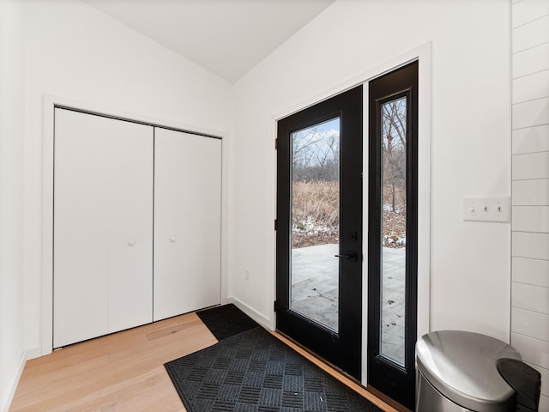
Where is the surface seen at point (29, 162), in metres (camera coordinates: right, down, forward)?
(-1.94, -0.34, 1.99)

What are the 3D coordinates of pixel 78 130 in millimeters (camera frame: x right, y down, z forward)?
(-1727, -669, 2213)

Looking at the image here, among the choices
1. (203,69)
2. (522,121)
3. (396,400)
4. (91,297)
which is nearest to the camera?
(522,121)

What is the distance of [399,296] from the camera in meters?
1.56

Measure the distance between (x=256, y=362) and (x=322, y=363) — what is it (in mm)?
515

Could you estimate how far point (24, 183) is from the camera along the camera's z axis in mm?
1968

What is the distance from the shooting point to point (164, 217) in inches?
105

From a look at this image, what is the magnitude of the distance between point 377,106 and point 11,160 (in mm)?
2420

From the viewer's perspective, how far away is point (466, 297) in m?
1.26

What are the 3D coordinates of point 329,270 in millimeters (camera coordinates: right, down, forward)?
(445, 521, 2021)

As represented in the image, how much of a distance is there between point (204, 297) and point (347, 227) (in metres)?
1.99

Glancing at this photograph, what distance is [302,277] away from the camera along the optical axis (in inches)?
88.9

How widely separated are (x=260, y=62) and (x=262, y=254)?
207 cm

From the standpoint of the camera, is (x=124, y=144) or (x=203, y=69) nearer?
(x=124, y=144)

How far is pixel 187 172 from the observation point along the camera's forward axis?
2824 mm

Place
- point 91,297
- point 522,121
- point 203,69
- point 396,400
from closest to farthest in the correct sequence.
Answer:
point 522,121
point 396,400
point 91,297
point 203,69

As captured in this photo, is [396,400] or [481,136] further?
[396,400]

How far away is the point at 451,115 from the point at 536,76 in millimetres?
316

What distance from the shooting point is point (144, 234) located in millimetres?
2557

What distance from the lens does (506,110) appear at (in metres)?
1.14

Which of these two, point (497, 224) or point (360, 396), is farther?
point (360, 396)

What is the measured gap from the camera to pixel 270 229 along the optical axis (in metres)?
2.52

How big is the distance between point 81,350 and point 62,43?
261 cm
